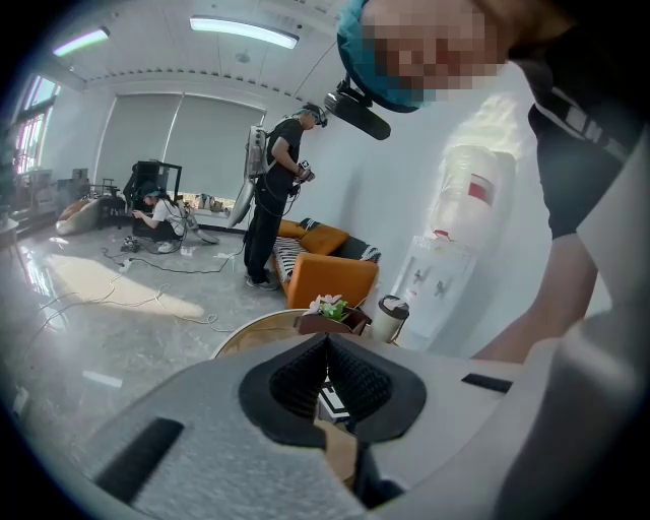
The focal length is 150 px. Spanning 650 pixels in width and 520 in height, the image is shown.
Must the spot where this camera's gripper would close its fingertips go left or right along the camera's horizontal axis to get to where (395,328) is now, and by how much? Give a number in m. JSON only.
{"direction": "right", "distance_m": 0.181}

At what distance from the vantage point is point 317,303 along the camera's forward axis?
0.418 metres

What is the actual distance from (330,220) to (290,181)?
0.835m

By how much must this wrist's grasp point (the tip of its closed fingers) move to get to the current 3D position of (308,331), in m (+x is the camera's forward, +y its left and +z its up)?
(0.306, 0.056, -0.160)

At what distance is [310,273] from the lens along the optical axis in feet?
3.018

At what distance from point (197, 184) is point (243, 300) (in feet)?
8.697

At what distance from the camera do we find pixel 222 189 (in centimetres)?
246.0

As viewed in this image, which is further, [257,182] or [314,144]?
[314,144]

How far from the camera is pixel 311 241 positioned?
5.192ft

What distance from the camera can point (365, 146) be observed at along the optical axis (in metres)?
1.432

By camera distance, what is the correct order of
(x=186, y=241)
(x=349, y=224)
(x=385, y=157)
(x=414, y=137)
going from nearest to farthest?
(x=414, y=137), (x=385, y=157), (x=349, y=224), (x=186, y=241)

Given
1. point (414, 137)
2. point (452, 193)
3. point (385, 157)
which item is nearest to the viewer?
point (452, 193)

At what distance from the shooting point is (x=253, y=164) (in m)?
1.015

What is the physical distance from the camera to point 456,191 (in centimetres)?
51.9

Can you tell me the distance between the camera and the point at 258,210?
119.1cm

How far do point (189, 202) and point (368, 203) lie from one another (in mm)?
3135

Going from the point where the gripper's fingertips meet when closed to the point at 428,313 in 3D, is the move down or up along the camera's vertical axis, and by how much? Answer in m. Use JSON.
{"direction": "down", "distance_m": 0.192}

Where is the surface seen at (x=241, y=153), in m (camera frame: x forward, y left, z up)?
(2.360, 1.581, 1.971)

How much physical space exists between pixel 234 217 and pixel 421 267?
51.45 inches

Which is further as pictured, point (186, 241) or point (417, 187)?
point (186, 241)

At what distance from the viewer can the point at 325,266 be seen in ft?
3.128

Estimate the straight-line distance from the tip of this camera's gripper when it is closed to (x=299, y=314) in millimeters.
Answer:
437

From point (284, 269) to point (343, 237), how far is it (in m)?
0.686

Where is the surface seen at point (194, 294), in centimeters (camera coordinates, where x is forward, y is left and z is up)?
(97.6, 102.6, -28.6)

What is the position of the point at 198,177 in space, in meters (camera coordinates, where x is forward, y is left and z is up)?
(2.165, 2.338, 1.496)

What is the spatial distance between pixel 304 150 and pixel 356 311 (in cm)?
329.4

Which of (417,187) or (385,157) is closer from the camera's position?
(417,187)
